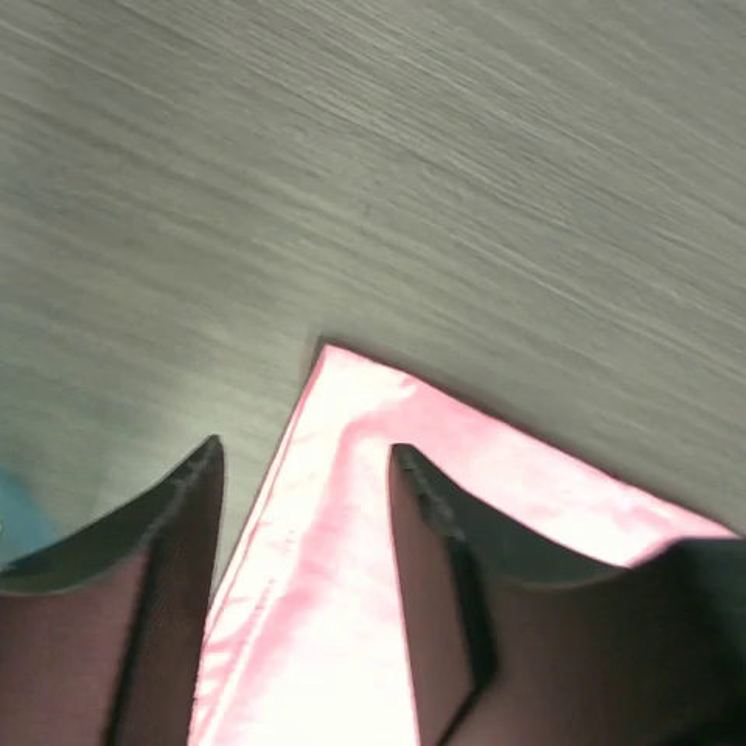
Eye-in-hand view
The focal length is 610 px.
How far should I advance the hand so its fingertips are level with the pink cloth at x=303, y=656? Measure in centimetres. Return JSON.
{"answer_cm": 1.3}
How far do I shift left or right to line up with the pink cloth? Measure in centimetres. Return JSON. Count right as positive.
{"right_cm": -0.8}
